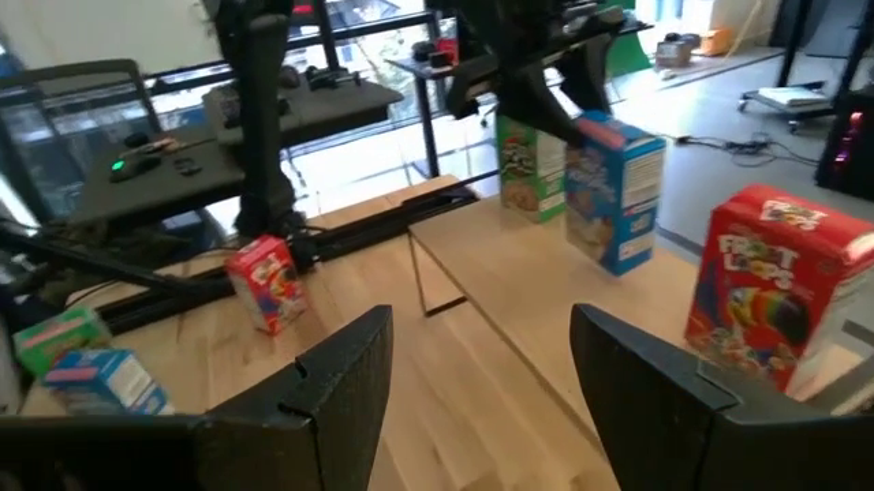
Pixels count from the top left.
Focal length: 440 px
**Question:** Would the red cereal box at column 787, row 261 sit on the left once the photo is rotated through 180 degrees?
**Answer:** yes

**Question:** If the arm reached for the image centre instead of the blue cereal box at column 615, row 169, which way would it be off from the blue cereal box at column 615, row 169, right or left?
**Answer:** left

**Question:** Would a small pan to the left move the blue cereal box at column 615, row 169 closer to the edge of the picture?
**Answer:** yes

